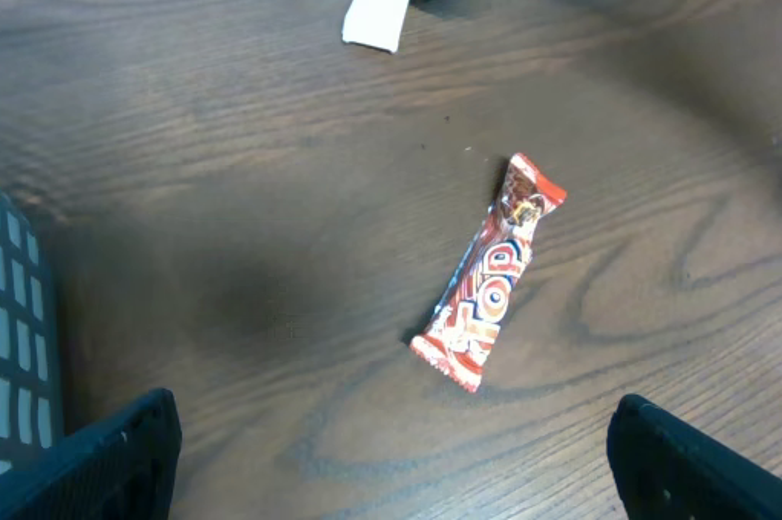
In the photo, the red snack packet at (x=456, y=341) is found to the right of the gripper.
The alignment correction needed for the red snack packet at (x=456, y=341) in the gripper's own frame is 4.1 centimeters to the right and 13.7 centimeters down.
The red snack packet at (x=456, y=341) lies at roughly 34.0 centimeters from the camera.
